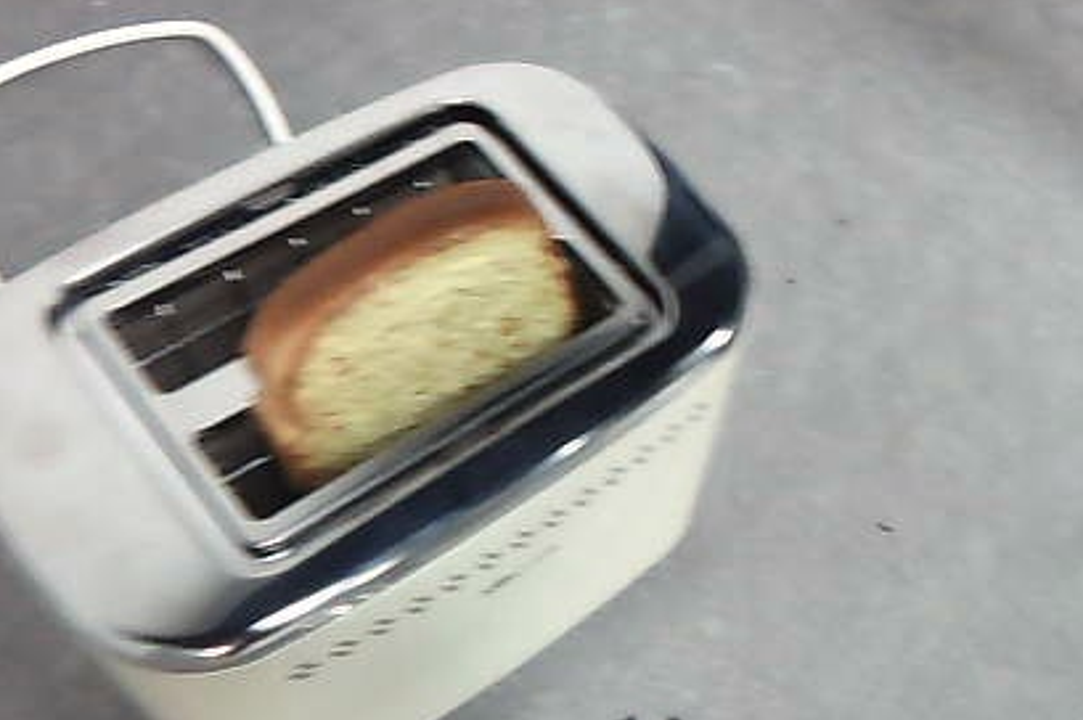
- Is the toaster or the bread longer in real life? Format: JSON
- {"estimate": "toaster"}
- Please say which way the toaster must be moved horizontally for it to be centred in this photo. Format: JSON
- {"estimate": "right"}
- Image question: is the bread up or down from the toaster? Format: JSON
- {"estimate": "up"}
